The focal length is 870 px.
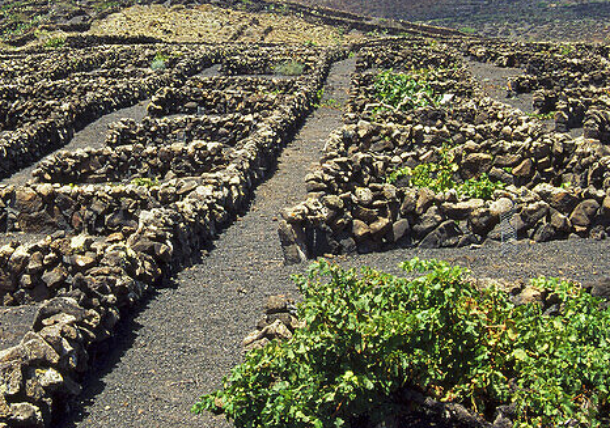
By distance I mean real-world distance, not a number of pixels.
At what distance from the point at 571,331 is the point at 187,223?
6620 mm

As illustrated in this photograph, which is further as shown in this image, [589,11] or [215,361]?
[589,11]

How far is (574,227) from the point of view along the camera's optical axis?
1159cm

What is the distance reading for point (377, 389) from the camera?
6.59 meters

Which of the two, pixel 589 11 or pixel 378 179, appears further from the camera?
pixel 589 11

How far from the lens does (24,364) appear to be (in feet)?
23.3

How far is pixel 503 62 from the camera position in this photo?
130 feet

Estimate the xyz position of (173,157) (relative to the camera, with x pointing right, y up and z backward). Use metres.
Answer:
(-2.65, 1.13, -17.22)

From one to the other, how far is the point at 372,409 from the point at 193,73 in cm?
2945

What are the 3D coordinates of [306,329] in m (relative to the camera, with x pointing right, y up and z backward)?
(0.00, -0.84, -6.57)

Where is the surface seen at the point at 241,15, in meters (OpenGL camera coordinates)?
(-4.52, 14.16, -60.61)

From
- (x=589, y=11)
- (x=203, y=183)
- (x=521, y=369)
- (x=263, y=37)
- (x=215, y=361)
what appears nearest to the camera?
(x=521, y=369)

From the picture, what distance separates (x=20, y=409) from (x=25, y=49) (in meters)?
42.0

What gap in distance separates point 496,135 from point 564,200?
194 inches

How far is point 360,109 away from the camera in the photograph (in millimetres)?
24703

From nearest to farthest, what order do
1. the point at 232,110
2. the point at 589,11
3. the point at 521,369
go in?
1. the point at 521,369
2. the point at 232,110
3. the point at 589,11

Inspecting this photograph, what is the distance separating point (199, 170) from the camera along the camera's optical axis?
16.9 meters

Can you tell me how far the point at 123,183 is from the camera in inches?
581

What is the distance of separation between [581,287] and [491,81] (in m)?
26.8

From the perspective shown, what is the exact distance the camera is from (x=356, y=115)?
2272 cm

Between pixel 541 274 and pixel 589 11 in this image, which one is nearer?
pixel 541 274

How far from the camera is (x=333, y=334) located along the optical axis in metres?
6.42

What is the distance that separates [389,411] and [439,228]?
5.63m
